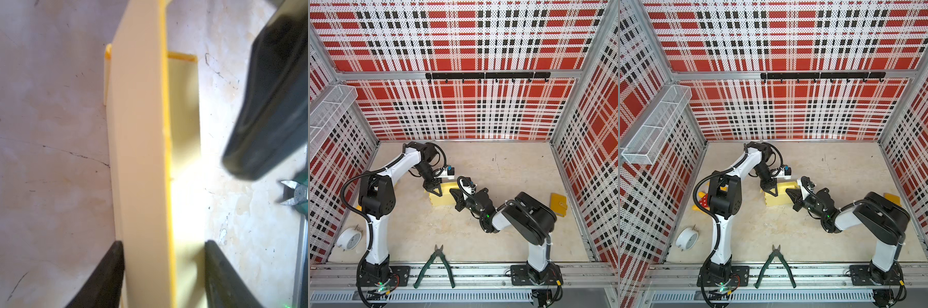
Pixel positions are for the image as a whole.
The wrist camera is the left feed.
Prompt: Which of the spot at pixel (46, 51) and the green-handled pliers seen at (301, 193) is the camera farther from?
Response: Between the green-handled pliers seen at (301, 193) and the spot at pixel (46, 51), the one that lies farther from the camera is the green-handled pliers seen at (301, 193).

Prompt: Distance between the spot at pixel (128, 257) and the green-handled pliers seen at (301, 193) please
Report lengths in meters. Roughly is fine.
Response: The segment joining the spot at pixel (128, 257) and the green-handled pliers seen at (301, 193) has a length of 0.28 m.

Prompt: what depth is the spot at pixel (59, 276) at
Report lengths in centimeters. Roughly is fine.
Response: In this image, the depth of the spot at pixel (59, 276) is roughly 16 cm.

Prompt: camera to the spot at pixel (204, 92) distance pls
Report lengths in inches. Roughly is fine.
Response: The camera sees the spot at pixel (204, 92) at a depth of 8 in.

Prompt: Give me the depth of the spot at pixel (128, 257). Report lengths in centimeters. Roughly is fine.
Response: The estimated depth of the spot at pixel (128, 257) from the camera is 8 cm.

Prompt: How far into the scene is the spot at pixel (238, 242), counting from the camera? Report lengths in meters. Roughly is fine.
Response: The camera sees the spot at pixel (238, 242) at a depth of 0.23 m.

